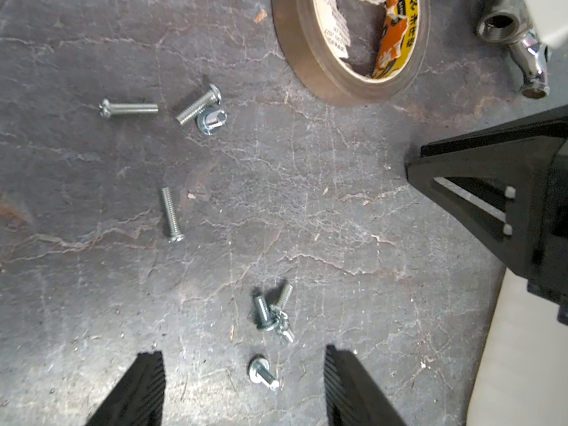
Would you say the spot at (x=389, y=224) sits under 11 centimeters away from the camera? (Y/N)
N

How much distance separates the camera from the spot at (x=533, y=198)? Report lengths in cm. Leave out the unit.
17.1

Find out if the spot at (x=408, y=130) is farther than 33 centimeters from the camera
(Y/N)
N

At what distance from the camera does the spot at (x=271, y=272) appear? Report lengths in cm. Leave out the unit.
17.7

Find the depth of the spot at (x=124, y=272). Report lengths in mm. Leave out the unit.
134

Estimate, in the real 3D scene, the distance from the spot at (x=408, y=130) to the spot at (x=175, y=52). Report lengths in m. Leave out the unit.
0.159

